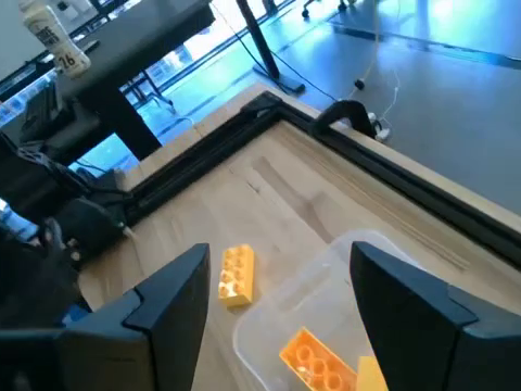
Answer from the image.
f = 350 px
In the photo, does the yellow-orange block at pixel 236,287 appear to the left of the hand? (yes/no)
yes

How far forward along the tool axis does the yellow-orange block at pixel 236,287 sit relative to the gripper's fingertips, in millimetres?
215 mm

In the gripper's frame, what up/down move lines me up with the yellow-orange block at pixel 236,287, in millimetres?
down 162 mm

